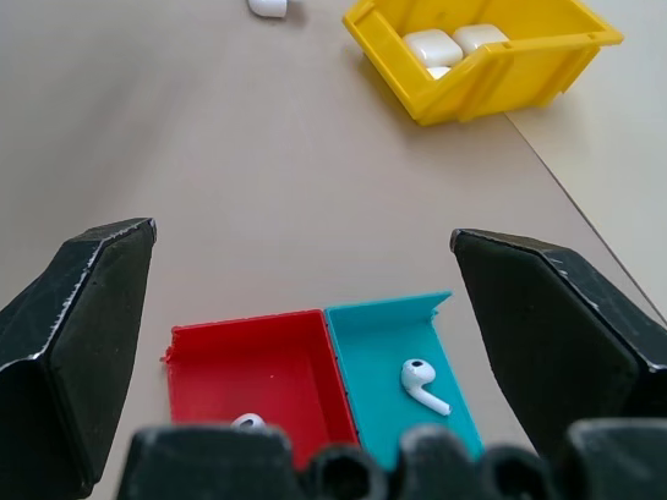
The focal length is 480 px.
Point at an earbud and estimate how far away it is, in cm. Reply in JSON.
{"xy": [419, 373], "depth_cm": 23.7}
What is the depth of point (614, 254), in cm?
32.1
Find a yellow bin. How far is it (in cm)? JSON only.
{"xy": [495, 80], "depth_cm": 34.6}
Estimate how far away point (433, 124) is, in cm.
37.3
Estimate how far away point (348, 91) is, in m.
0.38
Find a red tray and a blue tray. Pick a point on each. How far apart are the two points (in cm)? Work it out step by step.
Red tray: at (269, 367), depth ≈ 23.5 cm
Blue tray: at (375, 335), depth ≈ 25.6 cm
Difference in the image plane ≈ 5.7 cm
Depth difference = 25.6 − 23.5 = 2.1 cm
Distance = √(difference in the image plane² + depth difference²) = √(5.7² + 2.1²) = 6.1 cm
